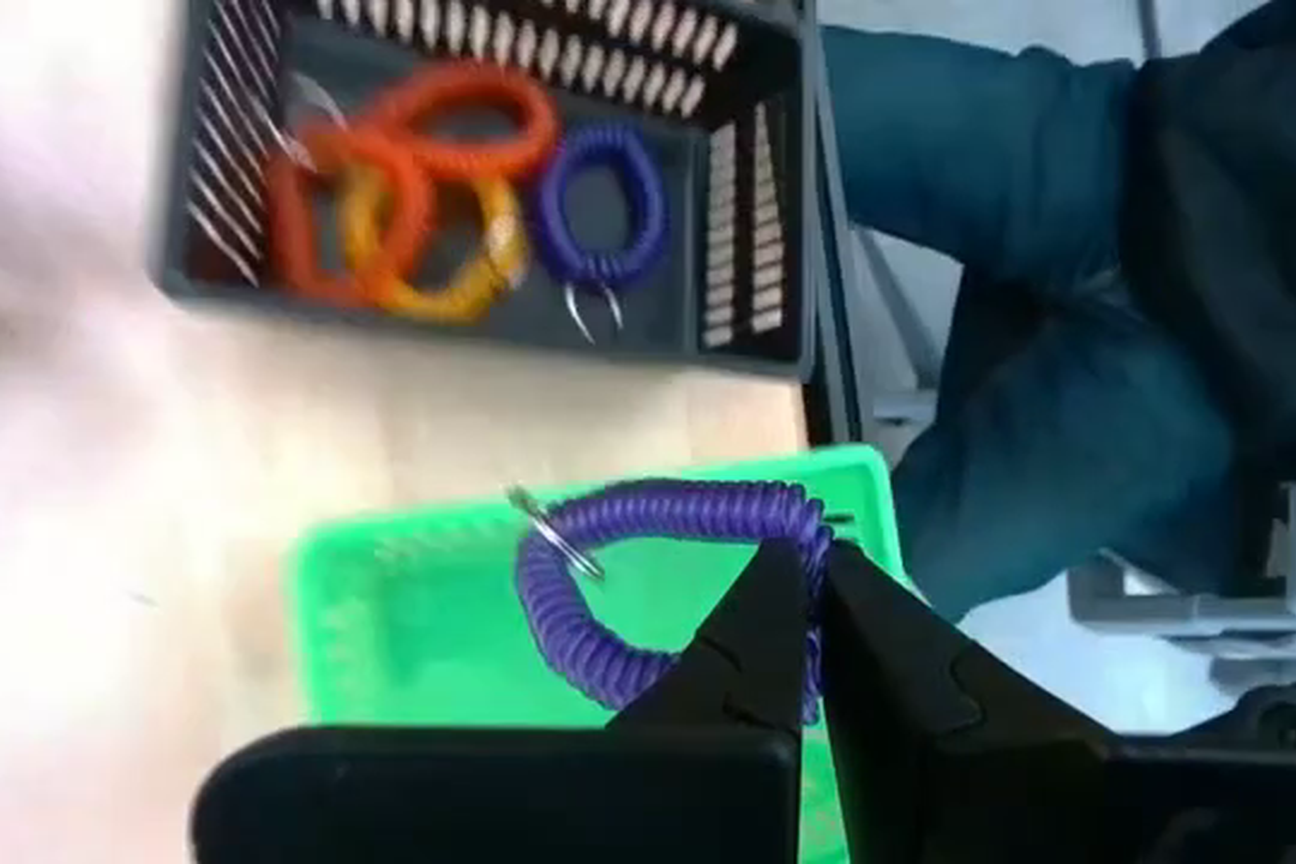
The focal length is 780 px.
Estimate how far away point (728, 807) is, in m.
0.036
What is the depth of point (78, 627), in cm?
18.2
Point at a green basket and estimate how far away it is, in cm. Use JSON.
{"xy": [418, 656], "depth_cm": 21.3}
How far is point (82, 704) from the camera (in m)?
0.181
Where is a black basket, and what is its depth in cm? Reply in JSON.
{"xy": [706, 85], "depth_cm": 24.6}
